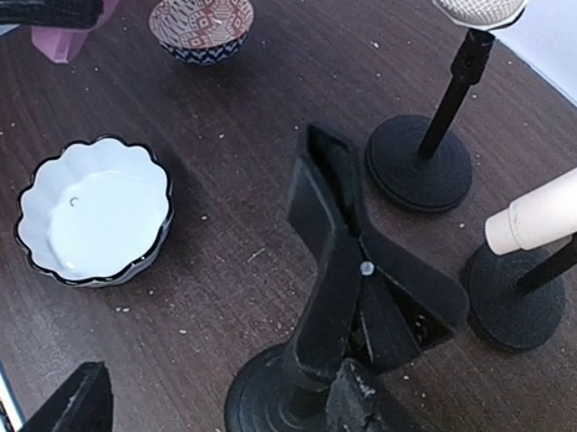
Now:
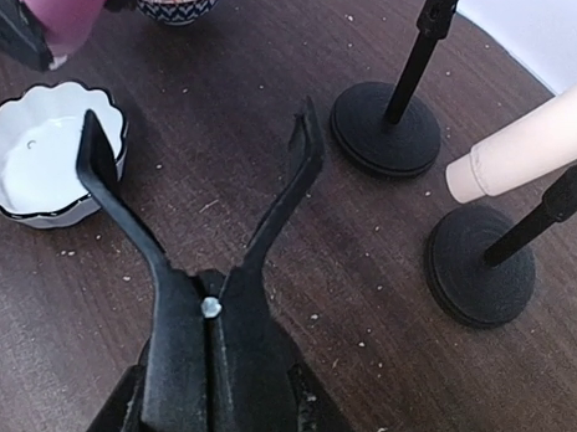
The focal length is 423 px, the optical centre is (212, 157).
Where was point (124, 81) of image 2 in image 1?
[160, 128]
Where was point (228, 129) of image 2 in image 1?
[267, 175]
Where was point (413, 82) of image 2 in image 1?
[446, 121]
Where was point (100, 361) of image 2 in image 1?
[163, 411]
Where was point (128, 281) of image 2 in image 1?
[184, 334]
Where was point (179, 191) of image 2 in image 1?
[226, 242]
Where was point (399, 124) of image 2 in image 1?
[432, 159]
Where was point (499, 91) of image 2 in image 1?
[524, 110]
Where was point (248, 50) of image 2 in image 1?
[279, 88]
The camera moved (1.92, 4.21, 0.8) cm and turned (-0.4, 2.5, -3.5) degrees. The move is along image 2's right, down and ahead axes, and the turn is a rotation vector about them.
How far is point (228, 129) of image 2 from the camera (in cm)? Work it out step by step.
Match in image 1: (267, 175)
Lens distortion: small
With the camera's turn undone = (267, 175) rotated by (0.4, -2.5, 3.5) degrees = (247, 175)
Shift in y = 175 - 129 = 46 px
Pixels from centre = 175 - 157 = 18 px
Depth = (focal length * move down - pixels from centre * move ahead) / shift = (423 * 4.21 - 18 * 0.8) / 46 = (1780.83 - 14.4) / 46 = 1766.43 / 46 = 38.4 cm
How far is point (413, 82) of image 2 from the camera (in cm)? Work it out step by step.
Match in image 1: (446, 121)
Lens distortion: too large to triangulate
Estimated depth ~ 31.8 cm
